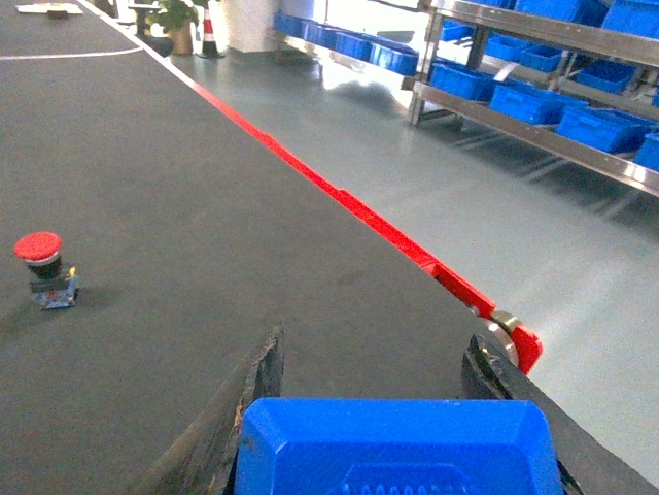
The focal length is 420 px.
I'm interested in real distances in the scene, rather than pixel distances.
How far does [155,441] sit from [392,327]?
0.263 m

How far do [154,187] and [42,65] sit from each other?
748mm

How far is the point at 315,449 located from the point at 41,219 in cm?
65.9

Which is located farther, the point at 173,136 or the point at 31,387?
the point at 173,136

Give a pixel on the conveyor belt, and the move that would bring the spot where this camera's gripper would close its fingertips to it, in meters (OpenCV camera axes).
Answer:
(155,205), offset (-0.288, -0.102, 0.530)

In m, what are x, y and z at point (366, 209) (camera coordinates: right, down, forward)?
(0.043, -0.079, 0.687)

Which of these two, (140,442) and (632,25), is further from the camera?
(632,25)

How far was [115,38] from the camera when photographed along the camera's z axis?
1.380m

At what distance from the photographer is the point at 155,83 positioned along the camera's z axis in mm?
1071

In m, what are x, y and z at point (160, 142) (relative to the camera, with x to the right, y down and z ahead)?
(-0.351, -0.225, 0.809)

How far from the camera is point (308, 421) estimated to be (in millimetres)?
63

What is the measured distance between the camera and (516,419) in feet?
0.227

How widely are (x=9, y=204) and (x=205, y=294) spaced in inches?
13.77

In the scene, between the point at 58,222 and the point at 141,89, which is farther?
the point at 141,89

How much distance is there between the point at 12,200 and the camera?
1.961 feet

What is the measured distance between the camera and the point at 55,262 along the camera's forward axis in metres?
0.413

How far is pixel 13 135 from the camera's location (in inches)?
30.11

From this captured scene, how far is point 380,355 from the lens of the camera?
1.458ft
